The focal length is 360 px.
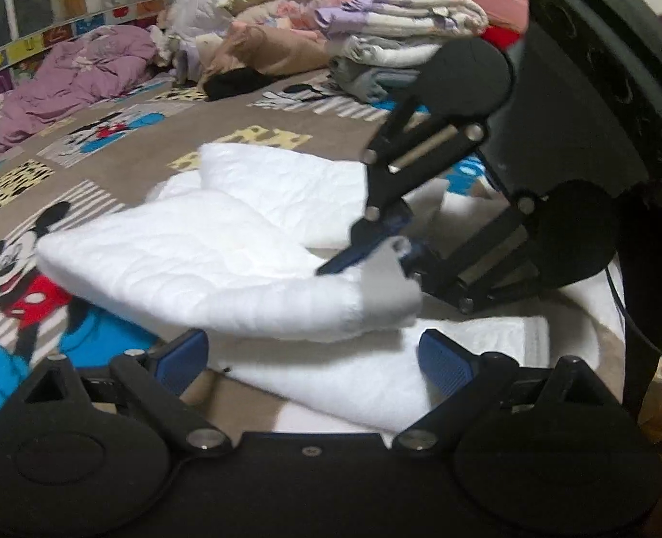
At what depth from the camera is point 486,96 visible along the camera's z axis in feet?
0.433

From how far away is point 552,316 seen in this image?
19.2 centimetres

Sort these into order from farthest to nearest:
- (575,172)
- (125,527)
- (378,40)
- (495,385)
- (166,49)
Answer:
(166,49), (378,40), (575,172), (495,385), (125,527)

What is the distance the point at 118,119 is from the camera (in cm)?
67.7

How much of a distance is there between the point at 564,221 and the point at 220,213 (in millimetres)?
188

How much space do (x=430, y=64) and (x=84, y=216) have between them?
0.370 meters

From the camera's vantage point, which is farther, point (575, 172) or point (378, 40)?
point (378, 40)

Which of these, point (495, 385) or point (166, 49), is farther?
point (166, 49)

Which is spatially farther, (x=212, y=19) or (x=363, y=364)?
(x=212, y=19)

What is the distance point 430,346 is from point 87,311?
0.740ft

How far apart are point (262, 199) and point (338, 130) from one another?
0.243 meters

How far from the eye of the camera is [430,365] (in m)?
0.133

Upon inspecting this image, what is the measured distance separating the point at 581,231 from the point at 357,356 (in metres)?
0.113

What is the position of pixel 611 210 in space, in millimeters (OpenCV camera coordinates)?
(117, -22, 114)

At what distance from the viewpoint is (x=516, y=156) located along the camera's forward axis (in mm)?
132

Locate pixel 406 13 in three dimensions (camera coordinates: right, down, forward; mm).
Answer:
(123, -391, 444)

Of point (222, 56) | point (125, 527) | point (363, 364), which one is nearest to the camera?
point (125, 527)

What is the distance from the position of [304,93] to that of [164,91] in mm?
532

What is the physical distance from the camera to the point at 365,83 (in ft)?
1.621

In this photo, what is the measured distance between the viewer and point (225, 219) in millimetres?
210

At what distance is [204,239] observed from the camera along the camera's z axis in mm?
199

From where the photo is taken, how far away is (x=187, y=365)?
0.116 metres

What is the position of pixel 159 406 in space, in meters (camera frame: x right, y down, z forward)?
(-0.037, 0.031, 0.069)
